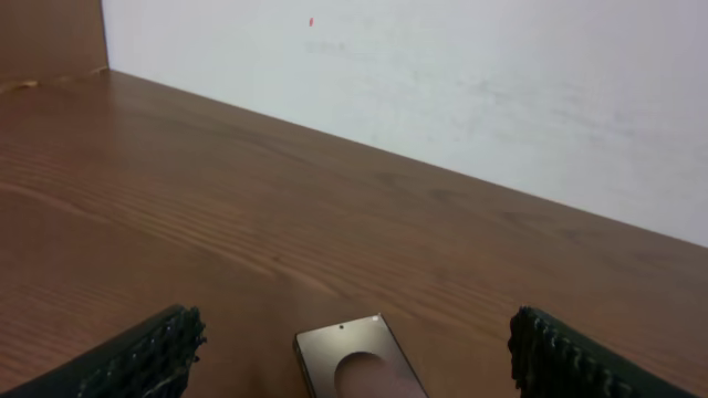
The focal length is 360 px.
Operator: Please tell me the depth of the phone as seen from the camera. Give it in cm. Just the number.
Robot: 26.3
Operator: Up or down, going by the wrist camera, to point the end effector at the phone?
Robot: down
